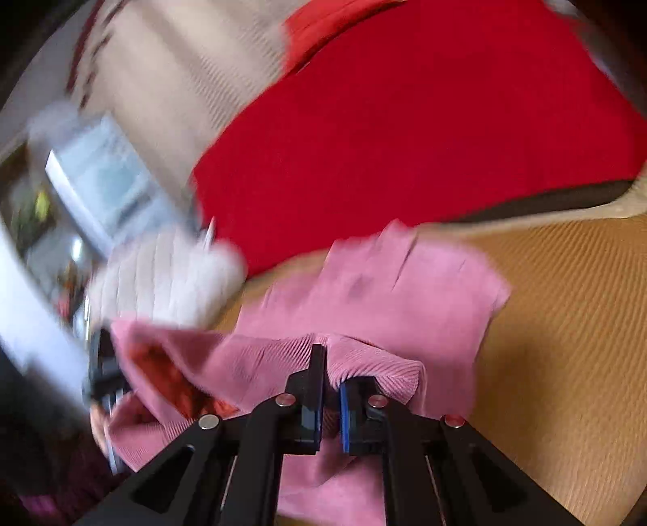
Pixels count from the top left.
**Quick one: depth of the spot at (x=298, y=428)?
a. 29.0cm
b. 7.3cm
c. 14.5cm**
b. 7.3cm

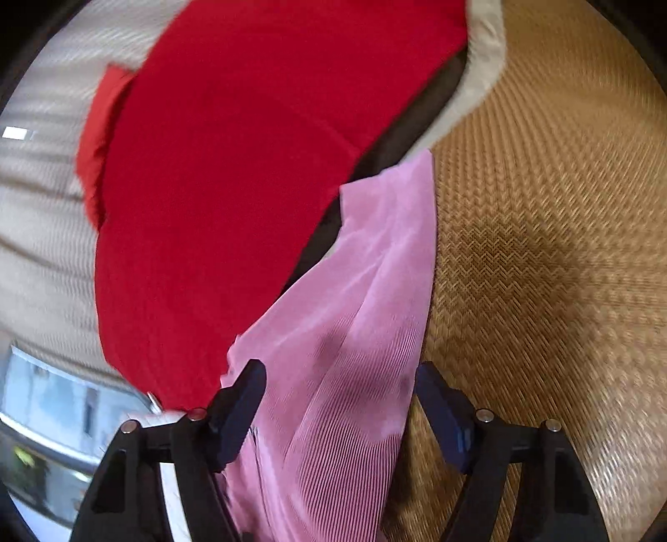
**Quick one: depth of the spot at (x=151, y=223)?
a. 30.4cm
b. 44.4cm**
b. 44.4cm

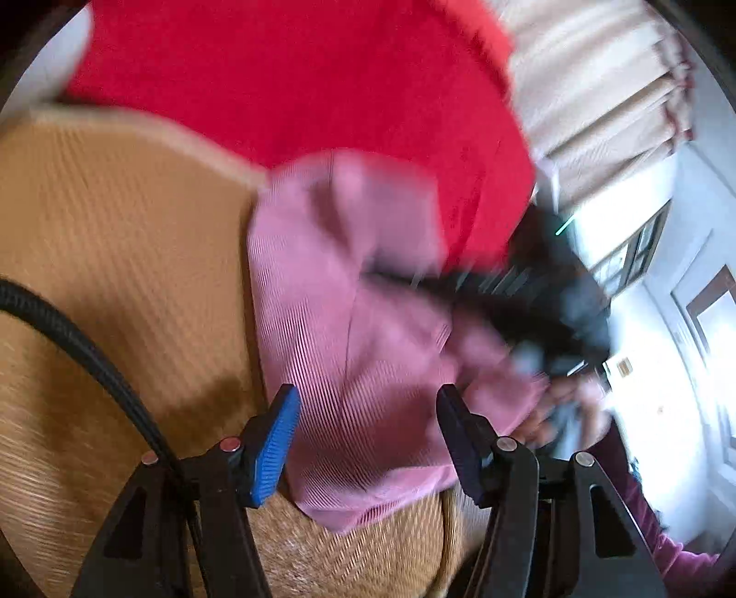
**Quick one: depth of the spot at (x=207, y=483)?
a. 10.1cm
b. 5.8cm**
b. 5.8cm

